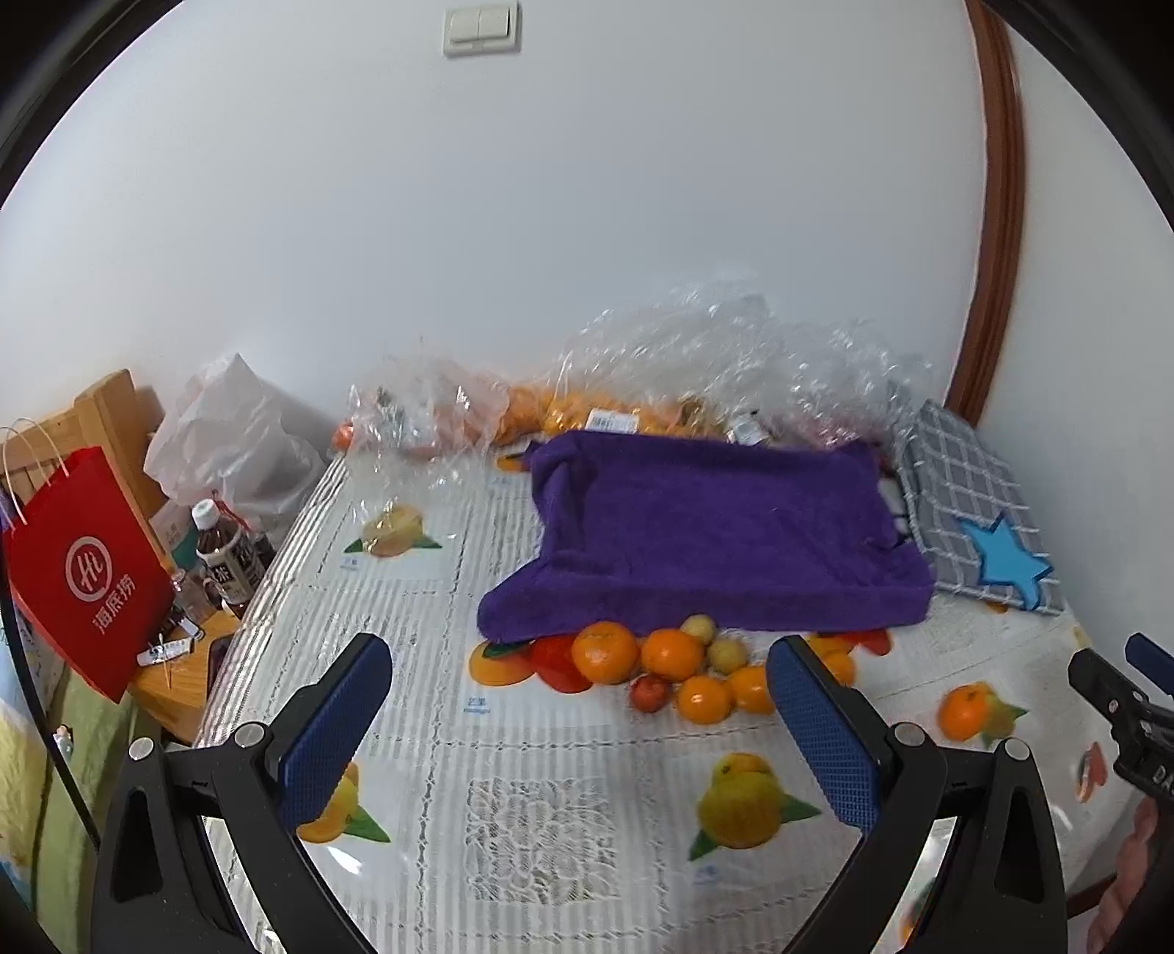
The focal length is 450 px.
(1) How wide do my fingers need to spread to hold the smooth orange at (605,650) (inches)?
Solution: Roughly 1.7 in.
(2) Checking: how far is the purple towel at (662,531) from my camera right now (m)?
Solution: Roughly 0.392 m.
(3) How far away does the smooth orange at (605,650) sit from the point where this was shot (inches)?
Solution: Roughly 10.5 in.
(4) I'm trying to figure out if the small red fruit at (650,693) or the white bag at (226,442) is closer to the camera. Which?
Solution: The small red fruit.
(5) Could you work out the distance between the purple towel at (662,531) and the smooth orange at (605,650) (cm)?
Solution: Roughly 15.2 cm.
